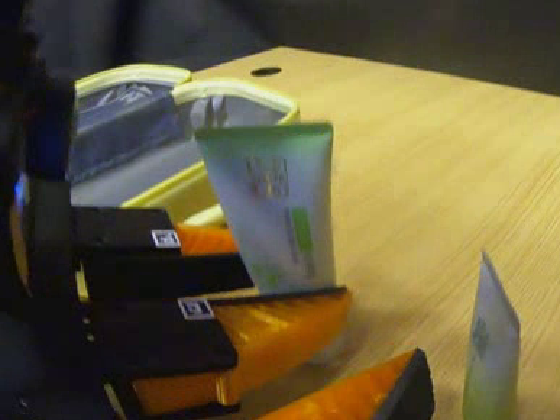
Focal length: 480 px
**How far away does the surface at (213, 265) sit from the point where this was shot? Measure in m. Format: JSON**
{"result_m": 0.227}

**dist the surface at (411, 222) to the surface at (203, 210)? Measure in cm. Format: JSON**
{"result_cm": 16.6}

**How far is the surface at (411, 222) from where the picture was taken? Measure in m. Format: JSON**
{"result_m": 0.365}

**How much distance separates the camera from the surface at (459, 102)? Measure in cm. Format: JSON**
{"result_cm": 54.3}

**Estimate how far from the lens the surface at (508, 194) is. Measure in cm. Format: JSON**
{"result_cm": 36.5}

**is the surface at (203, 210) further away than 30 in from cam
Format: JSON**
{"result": false}

